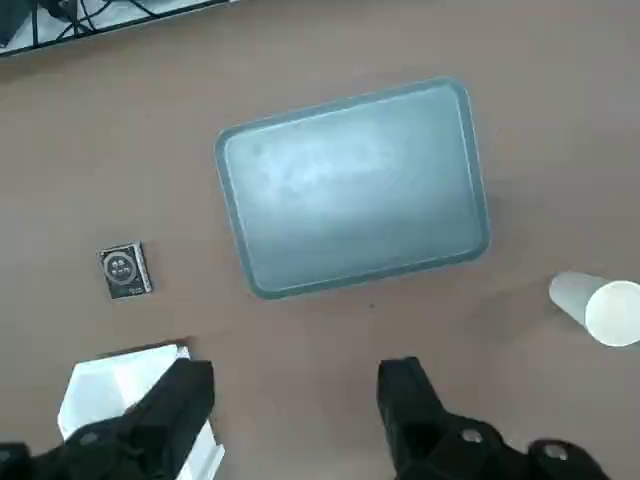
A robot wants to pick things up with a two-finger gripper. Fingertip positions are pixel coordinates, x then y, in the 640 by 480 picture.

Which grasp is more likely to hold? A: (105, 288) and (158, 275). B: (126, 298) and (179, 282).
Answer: A

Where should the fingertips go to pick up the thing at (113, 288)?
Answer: [[125, 240], [138, 297]]

